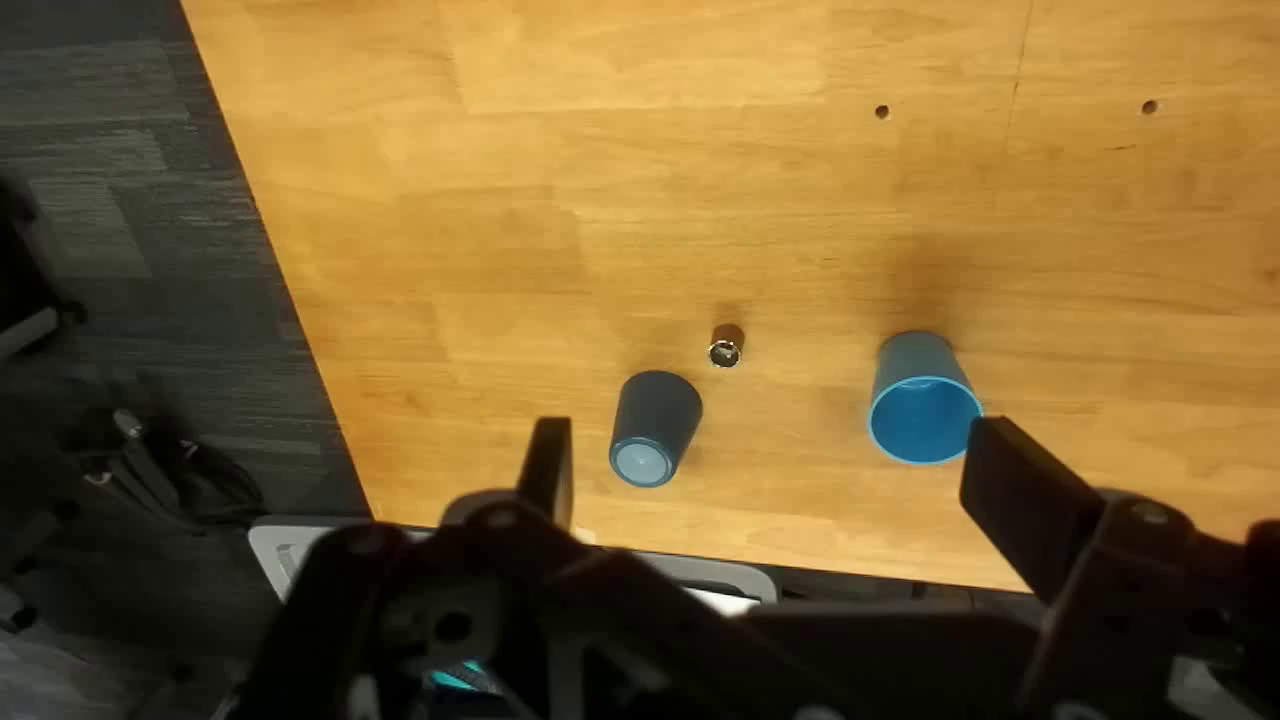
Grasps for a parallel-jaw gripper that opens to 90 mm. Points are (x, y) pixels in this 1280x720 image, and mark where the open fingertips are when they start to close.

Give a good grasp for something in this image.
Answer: [[601, 414], [697, 465]]

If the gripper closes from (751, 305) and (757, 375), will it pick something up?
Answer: No

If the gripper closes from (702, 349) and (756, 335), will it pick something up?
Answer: Yes

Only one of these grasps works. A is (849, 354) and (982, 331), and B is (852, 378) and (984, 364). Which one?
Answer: B

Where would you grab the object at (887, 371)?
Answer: [[855, 376], [981, 365]]

